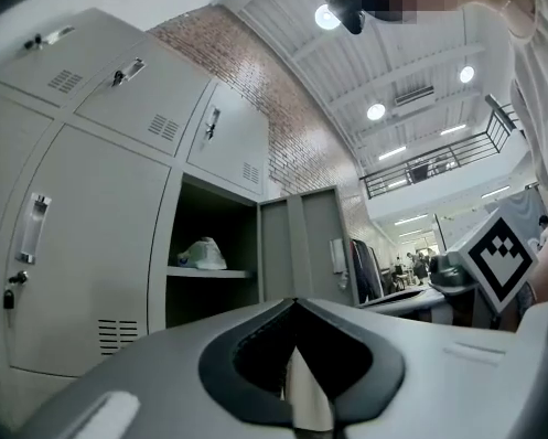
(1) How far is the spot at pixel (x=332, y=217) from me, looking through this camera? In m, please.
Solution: It's 0.441 m away.
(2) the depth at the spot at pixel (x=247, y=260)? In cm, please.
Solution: That's 52.9 cm.
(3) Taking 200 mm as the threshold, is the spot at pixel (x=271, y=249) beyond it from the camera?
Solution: yes
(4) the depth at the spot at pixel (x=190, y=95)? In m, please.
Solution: It's roughly 0.427 m from the lens.
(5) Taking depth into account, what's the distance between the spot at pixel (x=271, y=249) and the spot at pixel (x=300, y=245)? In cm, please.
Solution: It comes to 9.0 cm.
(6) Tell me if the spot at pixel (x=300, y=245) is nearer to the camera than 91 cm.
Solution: yes
